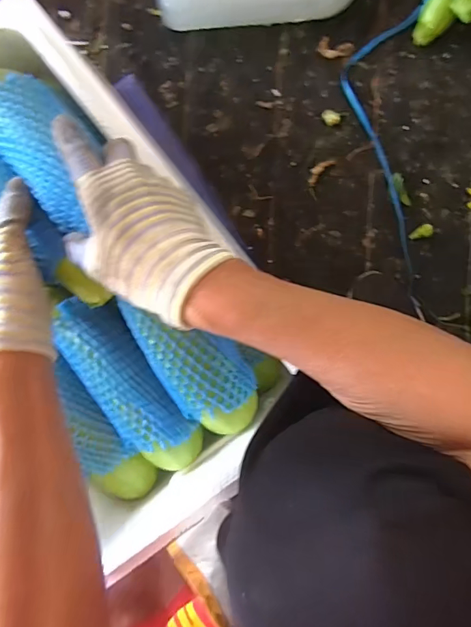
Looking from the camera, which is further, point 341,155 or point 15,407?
point 341,155

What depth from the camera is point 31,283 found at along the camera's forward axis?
333 mm

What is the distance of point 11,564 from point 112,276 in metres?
0.182

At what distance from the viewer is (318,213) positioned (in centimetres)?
63.6

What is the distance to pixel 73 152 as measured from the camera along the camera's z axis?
30.4cm

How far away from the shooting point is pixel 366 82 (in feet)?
2.000

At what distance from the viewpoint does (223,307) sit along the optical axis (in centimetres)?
26.3

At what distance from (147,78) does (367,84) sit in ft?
1.041

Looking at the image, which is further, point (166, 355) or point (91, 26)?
point (91, 26)

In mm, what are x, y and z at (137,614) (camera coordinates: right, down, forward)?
(-93, 281, 445)

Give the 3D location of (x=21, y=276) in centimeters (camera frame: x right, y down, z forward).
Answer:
(-16.0, -2.8, 32.7)

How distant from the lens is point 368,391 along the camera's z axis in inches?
10.06

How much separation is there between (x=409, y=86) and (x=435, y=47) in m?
0.060

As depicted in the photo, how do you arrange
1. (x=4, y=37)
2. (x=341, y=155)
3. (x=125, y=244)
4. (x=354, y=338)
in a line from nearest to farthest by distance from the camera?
(x=354, y=338)
(x=125, y=244)
(x=4, y=37)
(x=341, y=155)

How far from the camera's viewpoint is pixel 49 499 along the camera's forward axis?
0.991ft

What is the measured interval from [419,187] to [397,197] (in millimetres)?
43

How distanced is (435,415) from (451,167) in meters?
0.482

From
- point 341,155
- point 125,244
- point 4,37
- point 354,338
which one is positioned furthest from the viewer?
point 341,155

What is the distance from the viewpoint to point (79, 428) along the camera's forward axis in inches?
17.77

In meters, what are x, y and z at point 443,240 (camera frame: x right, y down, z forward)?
(0.288, -0.103, 0.620)

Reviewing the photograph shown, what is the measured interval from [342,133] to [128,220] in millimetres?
442

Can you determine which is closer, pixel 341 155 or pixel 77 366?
pixel 77 366

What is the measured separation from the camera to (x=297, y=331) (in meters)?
0.262
